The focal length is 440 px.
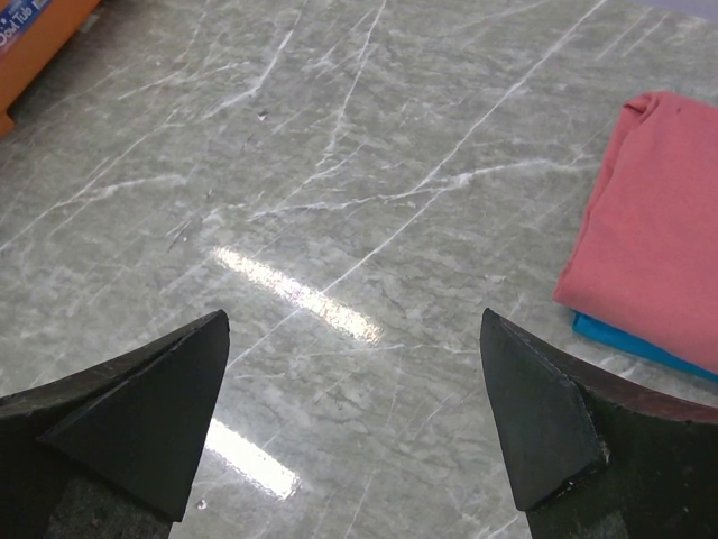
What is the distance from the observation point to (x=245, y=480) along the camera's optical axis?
35.7cm

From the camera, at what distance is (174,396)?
0.108 metres

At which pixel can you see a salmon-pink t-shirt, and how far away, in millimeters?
(656,213), 332 millimeters

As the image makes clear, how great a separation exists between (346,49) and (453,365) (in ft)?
1.219

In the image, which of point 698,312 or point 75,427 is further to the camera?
point 698,312

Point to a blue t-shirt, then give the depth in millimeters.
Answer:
[628, 337], 329 millimeters

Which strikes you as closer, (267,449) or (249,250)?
(267,449)

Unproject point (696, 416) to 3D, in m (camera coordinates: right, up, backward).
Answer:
(0.048, -0.022, -0.064)

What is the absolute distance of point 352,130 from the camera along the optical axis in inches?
18.21

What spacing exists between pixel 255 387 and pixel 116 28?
0.524m

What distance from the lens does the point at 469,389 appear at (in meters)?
0.355

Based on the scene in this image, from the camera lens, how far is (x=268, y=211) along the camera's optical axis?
443 mm

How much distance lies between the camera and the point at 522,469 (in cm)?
10.7

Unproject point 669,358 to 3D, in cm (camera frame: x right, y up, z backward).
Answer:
(22.4, -6.8, -32.4)

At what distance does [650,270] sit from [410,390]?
20.0cm

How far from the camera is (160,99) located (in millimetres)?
522

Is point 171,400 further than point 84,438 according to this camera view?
Yes

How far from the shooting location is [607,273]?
12.31 inches

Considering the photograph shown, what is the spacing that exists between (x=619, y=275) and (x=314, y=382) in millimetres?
251
